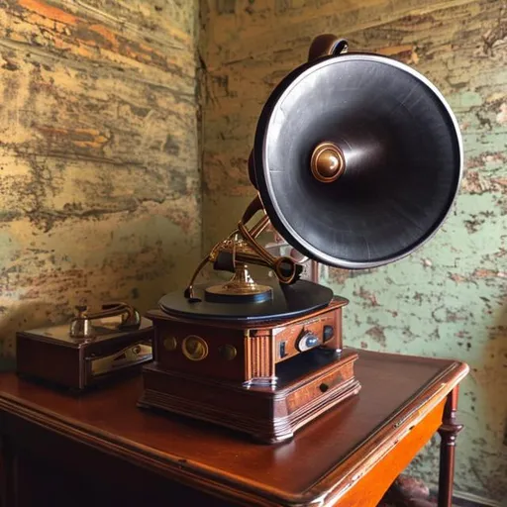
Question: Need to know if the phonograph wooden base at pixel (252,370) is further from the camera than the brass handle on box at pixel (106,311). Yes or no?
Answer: No

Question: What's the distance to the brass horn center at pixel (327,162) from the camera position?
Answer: Close to 1.35 metres.

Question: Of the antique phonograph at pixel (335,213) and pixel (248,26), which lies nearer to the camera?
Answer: The antique phonograph at pixel (335,213) is in front.

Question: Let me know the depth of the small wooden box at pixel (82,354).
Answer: Maybe 1.41 metres.

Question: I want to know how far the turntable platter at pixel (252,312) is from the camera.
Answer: I'd estimate 1.27 metres.

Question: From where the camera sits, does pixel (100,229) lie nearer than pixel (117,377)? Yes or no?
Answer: No

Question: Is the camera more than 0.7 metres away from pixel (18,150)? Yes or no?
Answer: Yes

